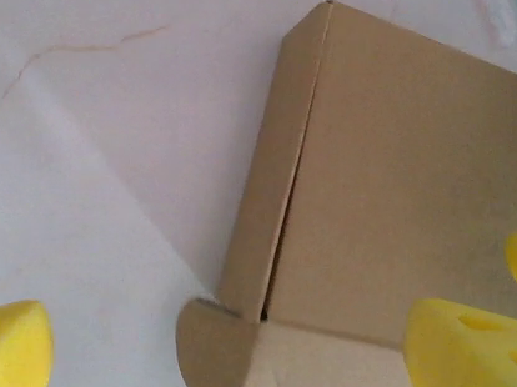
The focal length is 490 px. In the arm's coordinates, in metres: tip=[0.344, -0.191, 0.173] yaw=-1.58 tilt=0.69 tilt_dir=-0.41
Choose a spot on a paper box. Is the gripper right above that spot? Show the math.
Paper box: pixel (407, 206)
Spot straight below the gripper: (129, 270)
Gap right in the image ≈ 0.122 m
Gap up in the image ≈ 0.027 m
Image right, in the arm's axes = (cos(yaw), sin(yaw)) = (cos(-1.58), sin(-1.58)) = (-0.009, -1.000)
Image up, in the arm's axes = (-sin(yaw), cos(yaw)) = (1.000, -0.009)
Move = gap right × image right + gap up × image up = 0.122 × (-0.009, -1.000) + 0.027 × (1.000, -0.009) = (0.026, -0.122) m
New position = tip + move = (0.344, -0.191) + (0.026, -0.122) = (0.370, -0.313) m
Length of the move = √(0.026² + (-0.122)²) = 0.125 m
Lined up (within 0.02 m)? 0.125 ≥ 0.02, so no
